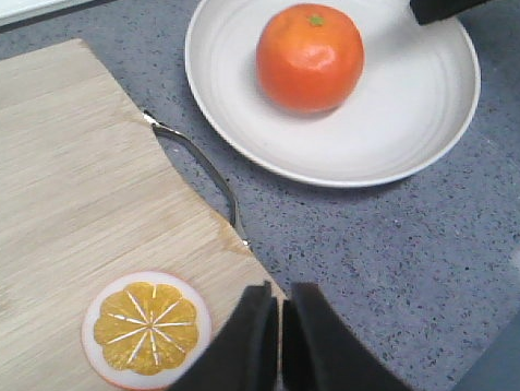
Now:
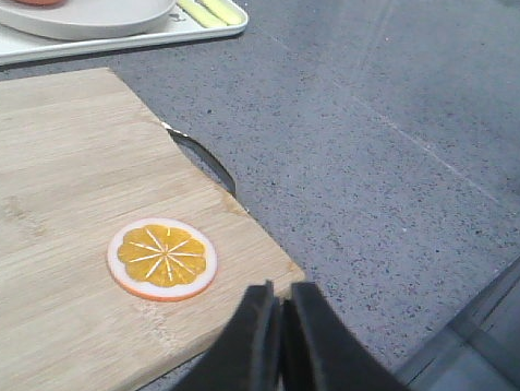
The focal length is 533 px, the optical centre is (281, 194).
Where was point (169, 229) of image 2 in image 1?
[155, 288]
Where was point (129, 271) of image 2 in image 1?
[107, 356]
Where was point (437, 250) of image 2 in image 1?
[467, 267]
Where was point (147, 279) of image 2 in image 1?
[129, 364]
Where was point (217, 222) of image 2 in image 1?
[212, 267]
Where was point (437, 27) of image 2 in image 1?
out of view
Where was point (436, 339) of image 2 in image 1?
[458, 385]
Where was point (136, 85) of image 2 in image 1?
[117, 53]
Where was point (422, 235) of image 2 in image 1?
[451, 247]
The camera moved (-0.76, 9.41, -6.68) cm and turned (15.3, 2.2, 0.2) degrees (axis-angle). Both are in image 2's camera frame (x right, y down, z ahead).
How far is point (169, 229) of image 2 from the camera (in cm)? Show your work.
In image 1: (155, 288)
Lens distortion: small
Corrected for the turn = (155, 288) rotated by (-15.3, -2.2, -0.2) degrees = (121, 448)
Shift in y = 448 - 229 = 219 px
Pixels from centre = 448 - 194 = 254 px
Depth = (focal length * move down - pixels from centre * move ahead) / shift = (533 * 9.41 - 254 * (-6.68)) / 219 = (5015.53 - (-1696.72)) / 219 = 6712.25 / 219 = 30.6 cm
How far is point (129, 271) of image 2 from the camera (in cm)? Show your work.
In image 1: (107, 356)
Lens distortion: small
Corrected for the turn = (107, 356) rotated by (-15.3, -2.2, -0.2) degrees = (60, 534)
Shift in y = 534 - 271 = 263 px
Pixels from centre = 534 - 194 = 340 px
Depth = (focal length * move down - pixels from centre * move ahead) / shift = (533 * 9.41 - 340 * (-6.68)) / 263 = (5015.53 - (-2271.2)) / 263 = 7286.73 / 263 = 27.7 cm
